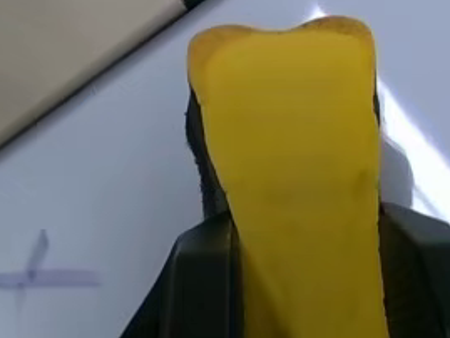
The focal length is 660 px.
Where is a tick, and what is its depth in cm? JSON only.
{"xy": [37, 271], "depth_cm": 16.1}
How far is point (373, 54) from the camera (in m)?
0.105
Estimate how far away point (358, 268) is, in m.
0.092
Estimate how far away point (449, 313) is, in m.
0.070
